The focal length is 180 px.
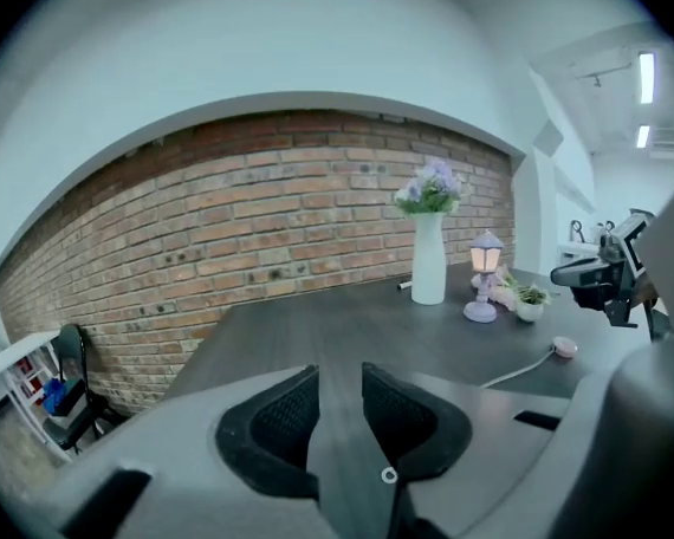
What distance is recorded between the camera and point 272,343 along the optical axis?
0.35m

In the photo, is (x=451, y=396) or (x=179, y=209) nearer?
(x=451, y=396)

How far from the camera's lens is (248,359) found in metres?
0.30

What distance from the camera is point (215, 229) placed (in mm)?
549

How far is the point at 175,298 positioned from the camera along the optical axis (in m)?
0.54

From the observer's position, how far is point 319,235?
64.1 cm

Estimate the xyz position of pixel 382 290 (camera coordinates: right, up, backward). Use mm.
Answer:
(156, -70, -596)

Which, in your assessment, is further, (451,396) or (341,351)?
(341,351)

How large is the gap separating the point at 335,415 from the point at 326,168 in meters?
0.69

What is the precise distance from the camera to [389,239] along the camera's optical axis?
708 mm

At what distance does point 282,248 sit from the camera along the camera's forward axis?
2.023 feet

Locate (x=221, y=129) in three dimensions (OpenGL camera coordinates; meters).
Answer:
(-0.411, 0.514, -0.485)

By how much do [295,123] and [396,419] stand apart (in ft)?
2.60

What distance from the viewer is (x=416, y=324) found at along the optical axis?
36.3 cm

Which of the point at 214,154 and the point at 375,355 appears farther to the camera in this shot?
the point at 214,154

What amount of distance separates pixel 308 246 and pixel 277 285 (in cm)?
18.3

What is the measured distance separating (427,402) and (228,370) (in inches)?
13.47
